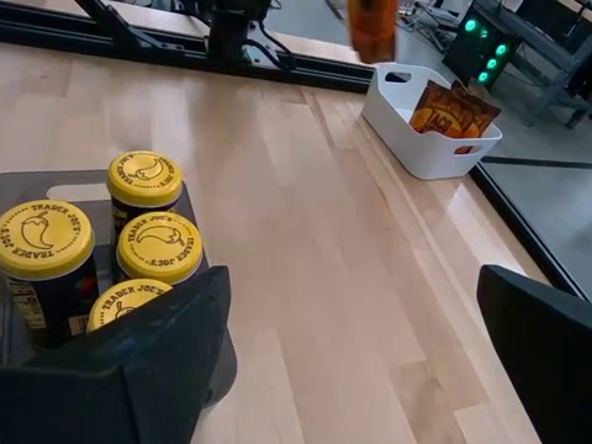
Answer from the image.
Would taping a card over the left half of the image leave the yellow-lidded spice jar near (131,294) mostly uncovered?
no

Counting items across the picture from one side, which side, right or left, should you count from for the yellow-lidded spice jar near (131,294) to be counted after the yellow-lidded brown jar near (40,233)?
left

Would at least one of these be false in the camera view: 'the yellow-lidded brown jar near (40,233) is right of the gripper', 'the gripper is left of the yellow-lidded brown jar near (40,233)'?
yes

